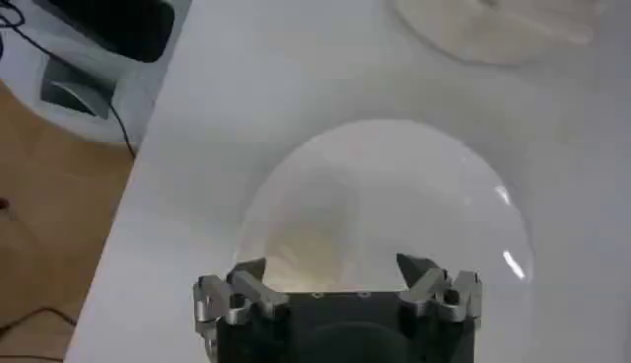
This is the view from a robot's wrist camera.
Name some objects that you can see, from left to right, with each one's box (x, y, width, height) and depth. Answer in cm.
- black device: [35, 0, 140, 62], 75.9 cm
- white plate: [237, 120, 295, 243], 33.6 cm
- beige round object: [394, 0, 204, 64], 31.2 cm

